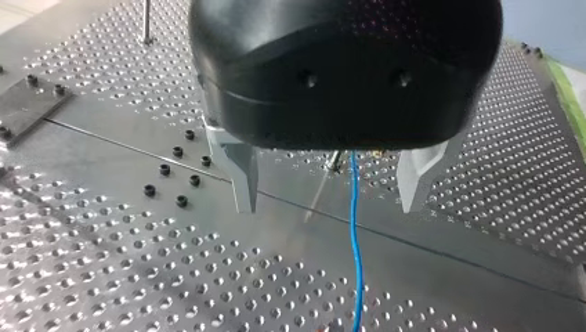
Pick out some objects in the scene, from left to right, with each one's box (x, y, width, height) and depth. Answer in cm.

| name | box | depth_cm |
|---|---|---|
| metal plate | [0, 123, 586, 209] | 33.3 |
| black screw | [0, 126, 11, 14] | 37.4 |
| metal plate | [0, 77, 72, 71] | 41.3 |
| metal rod | [142, 0, 10, 44] | 55.7 |
| black screw | [144, 184, 12, 14] | 37.5 |
| metal rod | [326, 151, 15, 19] | 47.1 |

